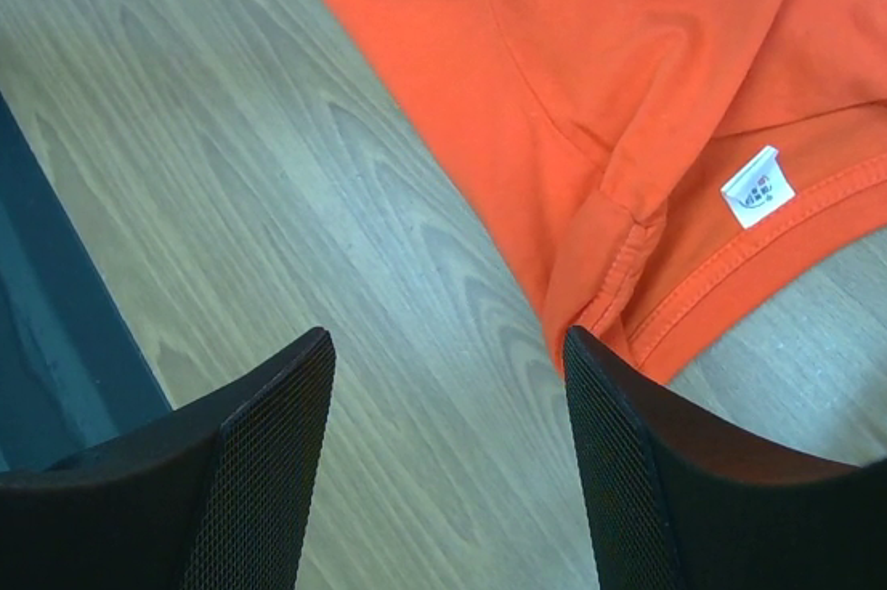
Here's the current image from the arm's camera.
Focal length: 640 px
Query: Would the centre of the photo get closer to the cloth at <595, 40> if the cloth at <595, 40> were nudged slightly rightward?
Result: No
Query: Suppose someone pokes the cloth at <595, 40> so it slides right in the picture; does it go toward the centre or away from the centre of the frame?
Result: Away from the centre
